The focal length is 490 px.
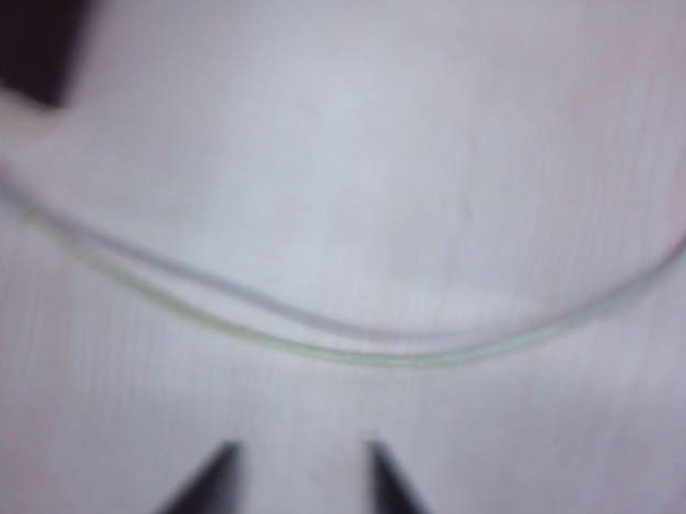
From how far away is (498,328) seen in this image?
5.79 inches

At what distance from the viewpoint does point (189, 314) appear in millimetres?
165

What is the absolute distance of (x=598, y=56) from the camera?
0.148 metres

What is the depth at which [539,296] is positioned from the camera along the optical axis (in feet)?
0.478

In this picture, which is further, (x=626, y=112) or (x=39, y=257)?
(x=39, y=257)

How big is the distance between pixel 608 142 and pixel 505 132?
0.096ft

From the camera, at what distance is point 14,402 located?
0.578ft

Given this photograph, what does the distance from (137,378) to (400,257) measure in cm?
9.7

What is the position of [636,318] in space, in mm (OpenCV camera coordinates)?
(84, 18, 140)

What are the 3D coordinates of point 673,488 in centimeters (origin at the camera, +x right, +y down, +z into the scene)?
(9.2, 6.5, 13.6)

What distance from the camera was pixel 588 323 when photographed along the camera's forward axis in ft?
0.468

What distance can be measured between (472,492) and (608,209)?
9.2 centimetres

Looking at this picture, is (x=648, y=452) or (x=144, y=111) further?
(x=144, y=111)

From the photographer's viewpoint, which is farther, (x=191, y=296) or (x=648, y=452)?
(x=191, y=296)

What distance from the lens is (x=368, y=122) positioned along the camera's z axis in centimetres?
15.7

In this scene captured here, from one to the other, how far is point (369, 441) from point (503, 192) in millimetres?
87

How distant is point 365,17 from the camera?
0.160 m

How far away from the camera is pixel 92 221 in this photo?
0.171m

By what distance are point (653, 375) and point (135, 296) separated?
0.161 metres

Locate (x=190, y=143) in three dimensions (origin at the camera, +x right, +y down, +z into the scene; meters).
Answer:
(-0.051, -0.038, 0.167)

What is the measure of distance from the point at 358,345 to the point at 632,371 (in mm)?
79
